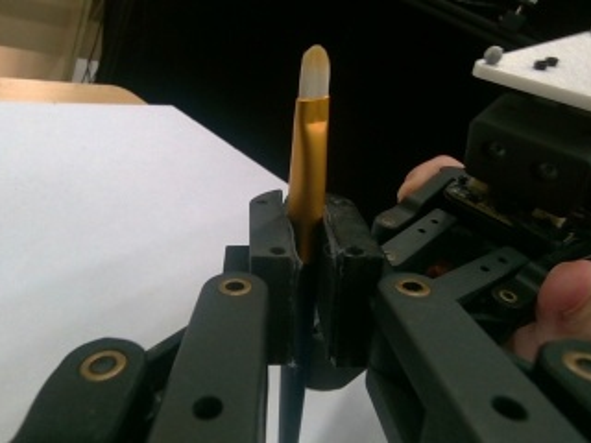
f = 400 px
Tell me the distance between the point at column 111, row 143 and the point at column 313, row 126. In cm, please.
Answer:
36.0
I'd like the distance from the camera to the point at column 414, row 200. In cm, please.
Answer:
16.7
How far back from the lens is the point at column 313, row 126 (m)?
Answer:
0.090
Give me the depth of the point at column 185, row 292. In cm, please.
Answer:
26.7
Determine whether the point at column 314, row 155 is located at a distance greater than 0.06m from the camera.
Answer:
yes
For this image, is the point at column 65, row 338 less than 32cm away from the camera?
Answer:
yes
